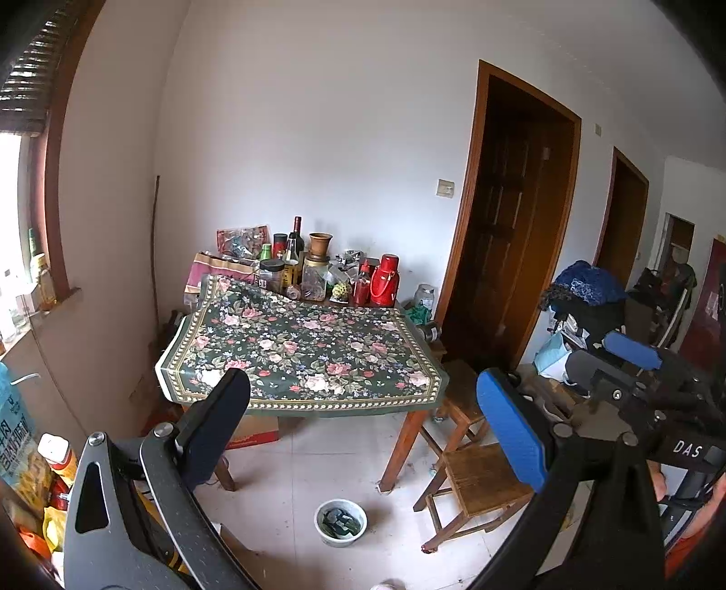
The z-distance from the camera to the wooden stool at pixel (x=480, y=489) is 62.9 cm.
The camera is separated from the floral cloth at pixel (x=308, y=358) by 71.8 cm.
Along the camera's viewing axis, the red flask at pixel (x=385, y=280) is 102.4 cm out.
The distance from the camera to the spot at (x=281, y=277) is 98.8 cm.
